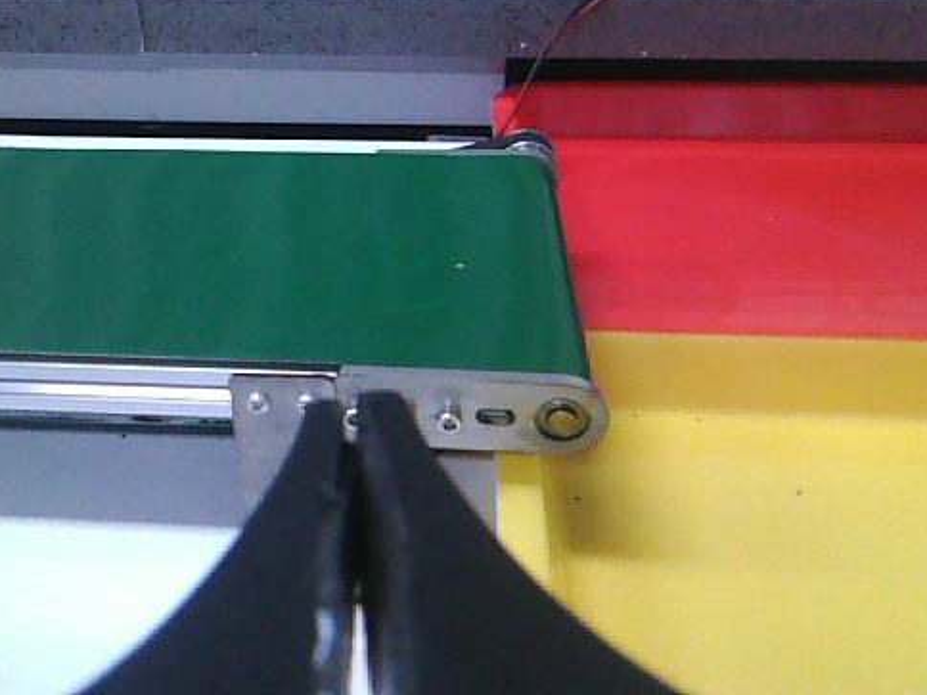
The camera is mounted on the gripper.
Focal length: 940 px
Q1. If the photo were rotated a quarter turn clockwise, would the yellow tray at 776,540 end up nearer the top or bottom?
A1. bottom

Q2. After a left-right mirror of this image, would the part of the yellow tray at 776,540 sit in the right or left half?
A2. left

